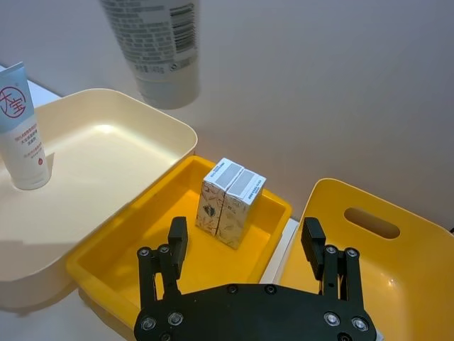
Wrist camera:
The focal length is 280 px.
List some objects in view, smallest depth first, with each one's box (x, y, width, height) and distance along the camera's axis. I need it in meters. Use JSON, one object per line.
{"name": "yellow plastic tray", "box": [67, 156, 224, 173], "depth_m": 0.338}
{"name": "white squeeze tube", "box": [0, 63, 50, 127], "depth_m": 0.371}
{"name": "yellow plastic tray", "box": [280, 179, 174, 162], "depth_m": 0.410}
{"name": "cream plastic tray", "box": [0, 89, 197, 220], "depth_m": 0.519}

